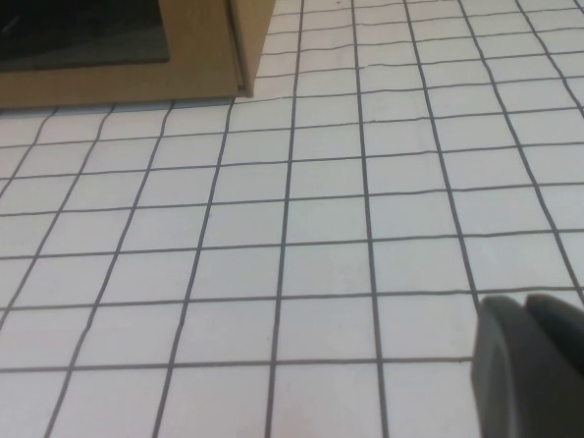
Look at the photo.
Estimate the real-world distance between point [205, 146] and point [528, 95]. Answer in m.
0.225 m.
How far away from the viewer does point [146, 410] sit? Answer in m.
0.255 m.
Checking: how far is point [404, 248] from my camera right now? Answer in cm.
31.3 cm.
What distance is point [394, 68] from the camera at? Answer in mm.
463 mm.
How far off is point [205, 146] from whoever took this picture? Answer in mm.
408 mm.
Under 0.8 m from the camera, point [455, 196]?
Yes.
